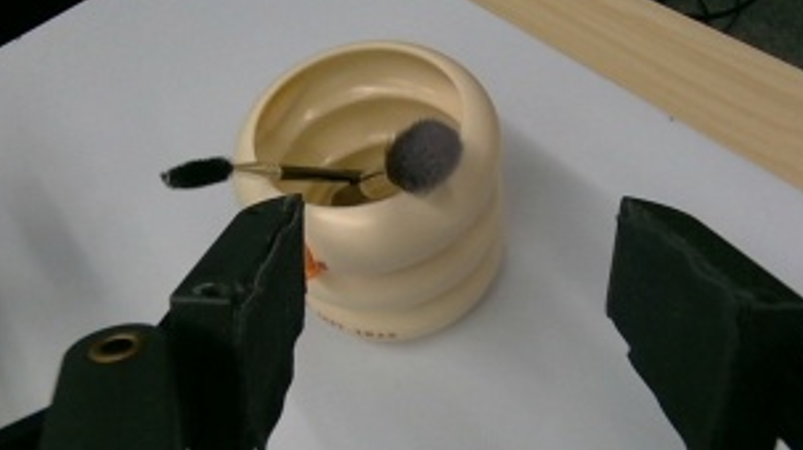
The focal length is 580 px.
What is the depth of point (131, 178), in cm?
35.1
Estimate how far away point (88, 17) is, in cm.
45.4
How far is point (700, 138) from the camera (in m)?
0.30
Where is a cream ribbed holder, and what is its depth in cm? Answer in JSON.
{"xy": [409, 247], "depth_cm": 19.5}
